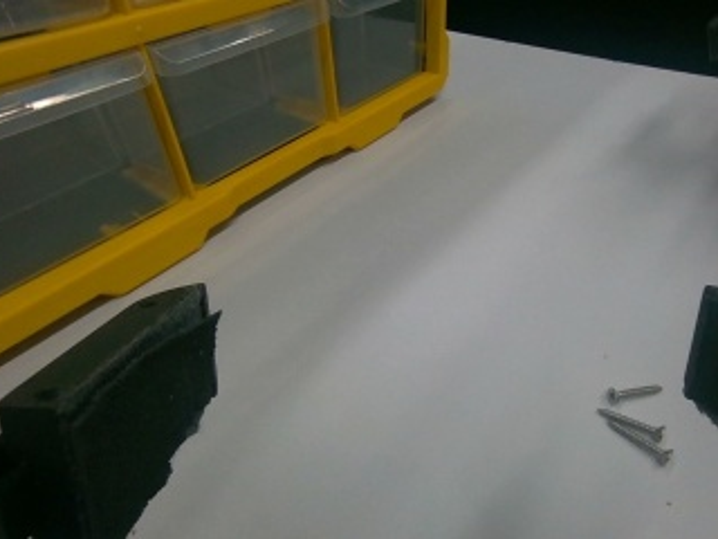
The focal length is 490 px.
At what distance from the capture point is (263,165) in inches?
12.34

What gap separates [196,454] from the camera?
0.20 meters

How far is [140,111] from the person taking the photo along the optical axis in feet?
0.81

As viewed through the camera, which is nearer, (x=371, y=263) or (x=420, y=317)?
(x=420, y=317)

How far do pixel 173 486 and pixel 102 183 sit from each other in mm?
149

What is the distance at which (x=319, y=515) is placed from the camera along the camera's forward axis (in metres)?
0.17

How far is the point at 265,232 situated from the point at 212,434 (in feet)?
0.43

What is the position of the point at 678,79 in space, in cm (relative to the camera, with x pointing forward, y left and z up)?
(43.6, -30.6, 18.2)

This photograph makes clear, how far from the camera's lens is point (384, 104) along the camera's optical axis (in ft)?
1.22

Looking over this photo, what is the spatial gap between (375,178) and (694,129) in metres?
0.26

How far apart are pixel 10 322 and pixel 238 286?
98mm

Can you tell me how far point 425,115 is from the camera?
408 millimetres

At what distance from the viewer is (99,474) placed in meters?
0.07

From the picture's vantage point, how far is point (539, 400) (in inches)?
7.80

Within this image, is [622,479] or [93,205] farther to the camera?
[93,205]

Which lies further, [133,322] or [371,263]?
[371,263]

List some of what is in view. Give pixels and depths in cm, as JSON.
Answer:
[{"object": "screws", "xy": [636, 418], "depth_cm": 18.8}]

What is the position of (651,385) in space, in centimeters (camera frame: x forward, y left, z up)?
(19.9, -12.7, -5.0)
